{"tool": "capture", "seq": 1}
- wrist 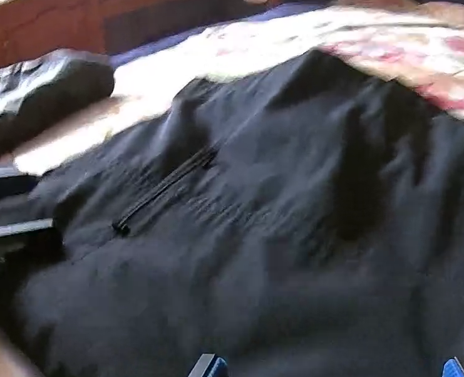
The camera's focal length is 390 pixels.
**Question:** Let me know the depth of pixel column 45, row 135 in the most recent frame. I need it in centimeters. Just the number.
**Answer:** 51.6

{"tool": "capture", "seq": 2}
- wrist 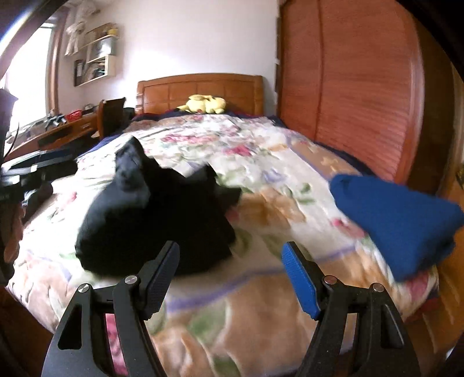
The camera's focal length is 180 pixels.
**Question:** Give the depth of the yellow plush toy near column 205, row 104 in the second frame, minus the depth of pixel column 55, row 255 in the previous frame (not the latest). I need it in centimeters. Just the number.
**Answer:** 142.6

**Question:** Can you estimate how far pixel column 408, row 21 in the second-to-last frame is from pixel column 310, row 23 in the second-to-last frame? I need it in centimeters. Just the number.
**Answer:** 40.9

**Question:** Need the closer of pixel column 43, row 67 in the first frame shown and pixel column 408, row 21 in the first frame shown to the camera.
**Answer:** pixel column 43, row 67 in the first frame shown

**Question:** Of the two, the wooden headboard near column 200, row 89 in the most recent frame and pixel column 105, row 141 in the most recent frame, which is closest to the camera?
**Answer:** pixel column 105, row 141 in the most recent frame

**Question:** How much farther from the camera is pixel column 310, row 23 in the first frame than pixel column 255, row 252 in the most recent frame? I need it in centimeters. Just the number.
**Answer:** 80.9

